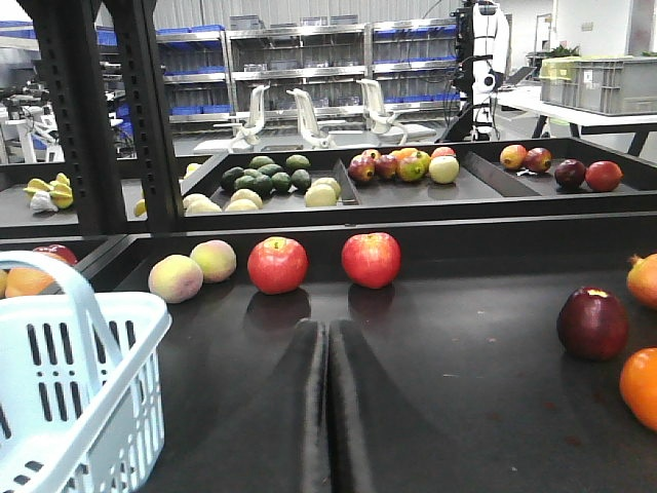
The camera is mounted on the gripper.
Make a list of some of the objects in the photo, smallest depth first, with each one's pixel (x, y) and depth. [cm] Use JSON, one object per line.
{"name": "orange fruit", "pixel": [639, 373], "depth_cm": 49.1}
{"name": "white plastic basket", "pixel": [80, 402], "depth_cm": 52.6}
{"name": "red apple", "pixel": [593, 324], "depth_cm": 57.4}
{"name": "red apple", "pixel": [277, 264], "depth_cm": 79.5}
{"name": "red apple", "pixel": [371, 260], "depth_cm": 79.9}
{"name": "red apple", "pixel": [62, 251], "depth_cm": 91.3}
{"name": "red apple", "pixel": [605, 176], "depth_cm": 122.7}
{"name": "red apple", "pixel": [570, 174], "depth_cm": 128.6}
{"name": "red apple", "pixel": [361, 167], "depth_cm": 146.4}
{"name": "red apple", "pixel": [538, 160], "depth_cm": 146.8}
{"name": "red apple", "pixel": [385, 165], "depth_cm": 150.2}
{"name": "red apple", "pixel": [512, 157], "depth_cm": 152.6}
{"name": "gray plastic crate", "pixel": [623, 85], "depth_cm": 200.9}

